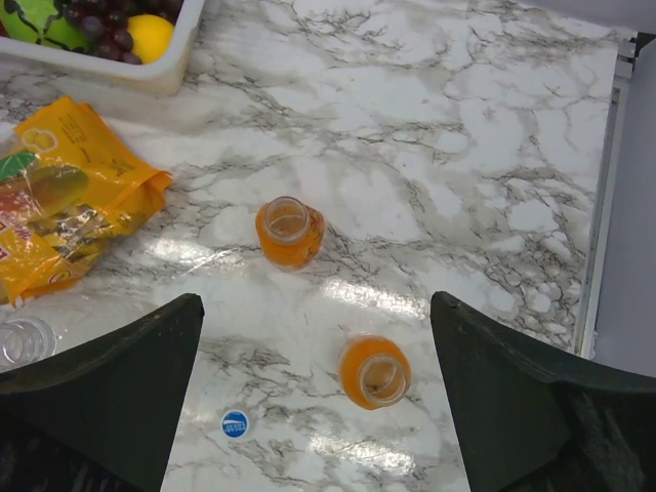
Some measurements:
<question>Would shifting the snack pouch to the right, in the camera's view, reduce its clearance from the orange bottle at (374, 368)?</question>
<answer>yes</answer>
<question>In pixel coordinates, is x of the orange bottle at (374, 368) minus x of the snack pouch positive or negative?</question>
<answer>positive</answer>
